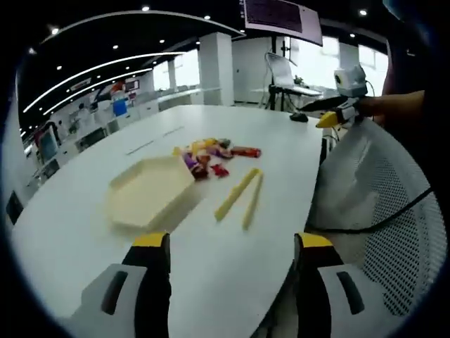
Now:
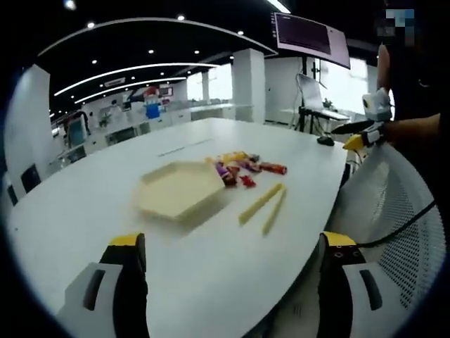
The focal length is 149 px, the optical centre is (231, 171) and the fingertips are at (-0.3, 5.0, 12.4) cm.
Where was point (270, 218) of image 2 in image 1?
[249, 209]
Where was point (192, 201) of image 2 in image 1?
[162, 203]
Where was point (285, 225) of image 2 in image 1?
[266, 215]
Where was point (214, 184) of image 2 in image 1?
[183, 180]
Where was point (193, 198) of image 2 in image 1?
[163, 199]
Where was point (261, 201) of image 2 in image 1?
[236, 191]
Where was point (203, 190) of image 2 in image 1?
[173, 188]
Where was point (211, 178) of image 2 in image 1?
[180, 173]
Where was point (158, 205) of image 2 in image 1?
[129, 213]
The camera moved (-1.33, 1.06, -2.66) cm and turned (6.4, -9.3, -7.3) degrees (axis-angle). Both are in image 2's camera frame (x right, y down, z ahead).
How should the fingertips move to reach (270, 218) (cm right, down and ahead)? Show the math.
Match in image 1: (249, 209)
Lens distortion: too large to triangulate
Depth by eye ~ 23.3 cm
Right of the camera ~ 6.6 cm
Down from the camera ~ 7.8 cm
Offset = (right, down, depth) - fingertips = (6.6, 7.8, 23.3) - (-0.3, 5.0, 12.4) = (6.9, 2.8, 10.9) cm
Between the fingers? no
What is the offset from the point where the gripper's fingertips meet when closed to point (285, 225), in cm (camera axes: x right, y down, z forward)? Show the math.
Match in image 1: (266, 215)
Lens distortion: too large to triangulate
Depth by eye ~ 22.9 cm
Right of the camera ~ 9.1 cm
Down from the camera ~ 9.3 cm
Offset = (right, down, depth) - fingertips = (9.1, 9.3, 22.9) - (-0.3, 5.0, 12.4) = (9.4, 4.3, 10.5) cm
Between the fingers? no
